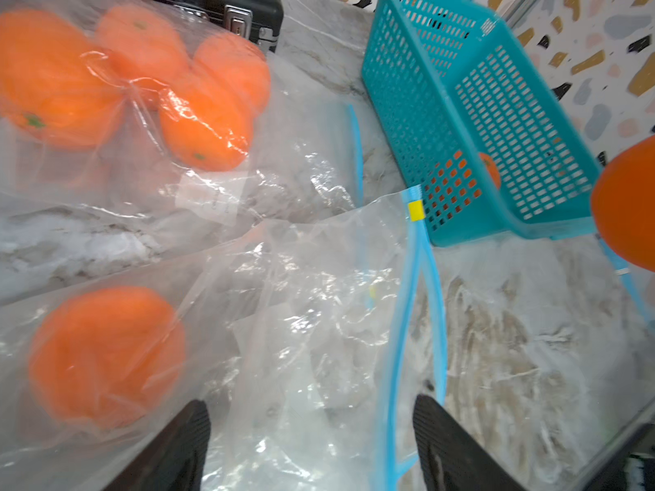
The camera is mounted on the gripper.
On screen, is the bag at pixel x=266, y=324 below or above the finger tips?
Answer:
above
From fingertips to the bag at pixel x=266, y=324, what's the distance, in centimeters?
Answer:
13.3
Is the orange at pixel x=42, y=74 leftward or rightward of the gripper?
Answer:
left
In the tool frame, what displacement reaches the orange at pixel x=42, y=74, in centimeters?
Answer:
left by 15.0, up by 10.4 and forward by 11.7
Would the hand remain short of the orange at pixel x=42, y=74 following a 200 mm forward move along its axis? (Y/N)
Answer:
N
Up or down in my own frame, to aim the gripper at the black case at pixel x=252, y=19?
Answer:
up
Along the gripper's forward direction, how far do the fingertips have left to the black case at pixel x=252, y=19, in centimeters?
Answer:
29.4
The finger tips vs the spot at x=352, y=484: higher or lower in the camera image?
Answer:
higher
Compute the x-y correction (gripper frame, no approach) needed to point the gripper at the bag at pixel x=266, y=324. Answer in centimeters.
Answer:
left by 3.7 and down by 5.9
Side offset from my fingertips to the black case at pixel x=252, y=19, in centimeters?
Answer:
left by 6.1
